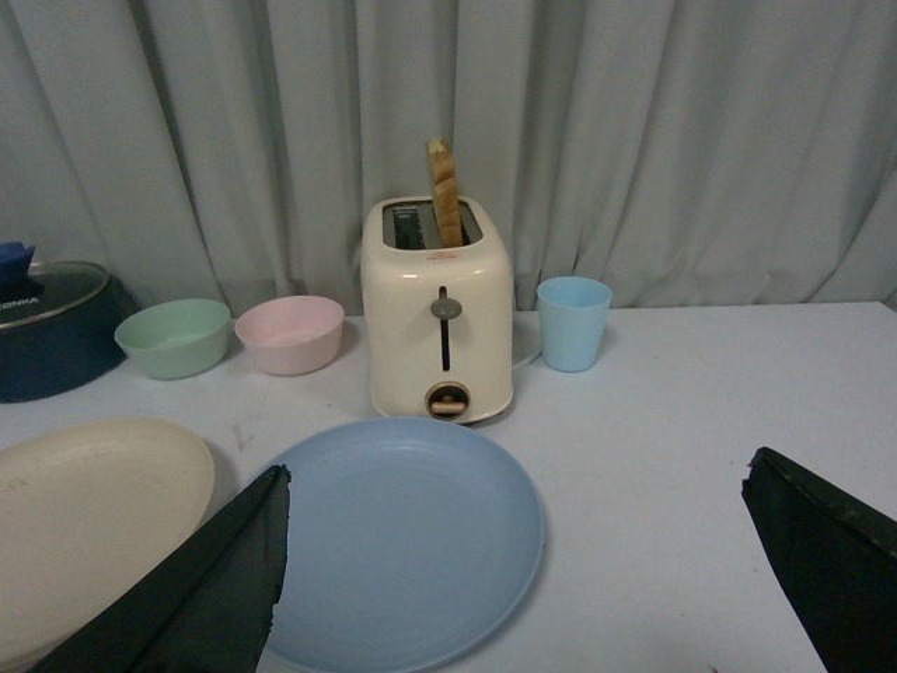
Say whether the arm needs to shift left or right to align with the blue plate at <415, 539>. Left
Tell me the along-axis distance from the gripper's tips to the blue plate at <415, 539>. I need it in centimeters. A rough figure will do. Around 20 cm
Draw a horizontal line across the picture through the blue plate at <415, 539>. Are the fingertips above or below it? Above
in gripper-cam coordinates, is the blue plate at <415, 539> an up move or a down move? Down
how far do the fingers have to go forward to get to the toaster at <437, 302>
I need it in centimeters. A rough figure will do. Around 31 cm
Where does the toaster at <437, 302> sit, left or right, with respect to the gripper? Left
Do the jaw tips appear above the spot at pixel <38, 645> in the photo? Yes
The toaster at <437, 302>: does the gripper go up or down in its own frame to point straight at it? Down
